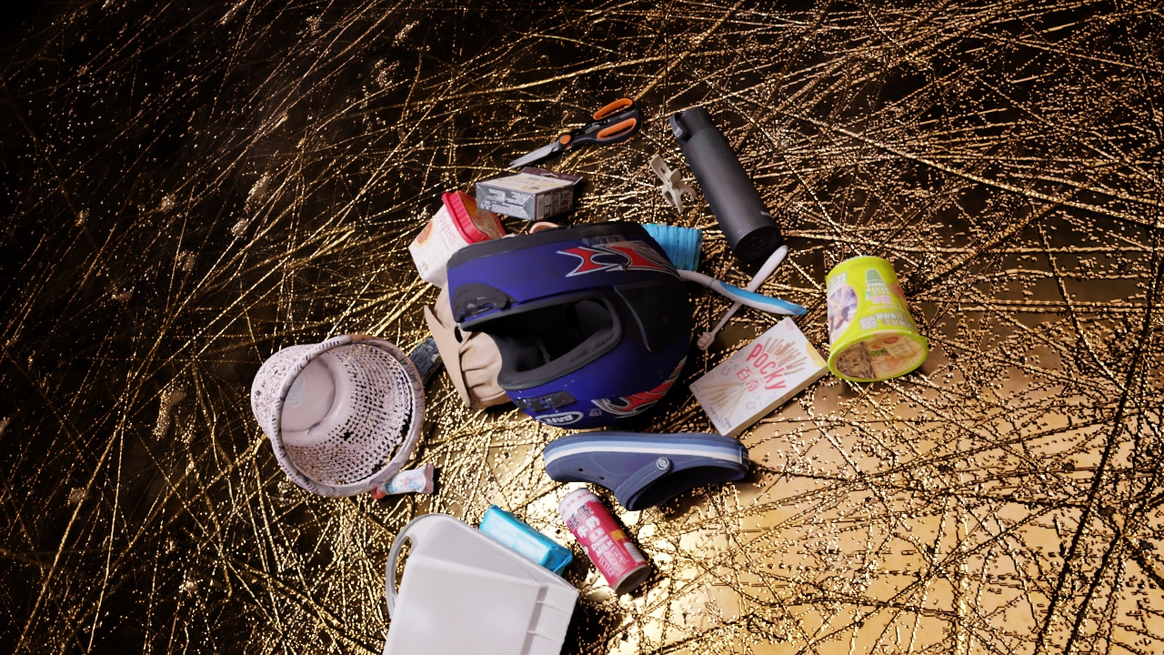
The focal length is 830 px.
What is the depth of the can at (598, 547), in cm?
103.4
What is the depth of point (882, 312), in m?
0.933
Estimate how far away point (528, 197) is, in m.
1.254
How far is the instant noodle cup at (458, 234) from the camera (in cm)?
129.2
